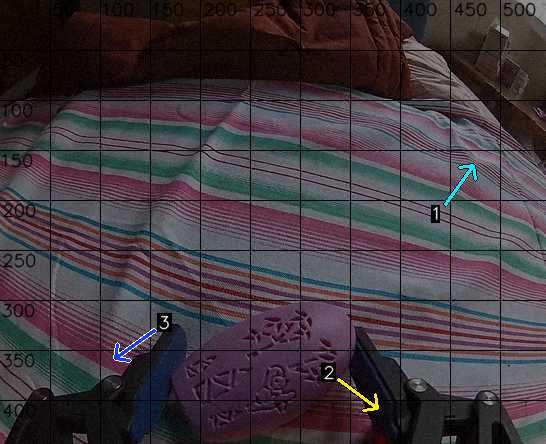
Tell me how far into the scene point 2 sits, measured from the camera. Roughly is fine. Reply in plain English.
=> The depth is 66mm.
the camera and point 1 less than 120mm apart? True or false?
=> false
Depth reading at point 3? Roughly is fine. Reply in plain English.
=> The camera is 91mm from point 3.
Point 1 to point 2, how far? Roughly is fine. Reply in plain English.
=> About 253mm, straight-line.
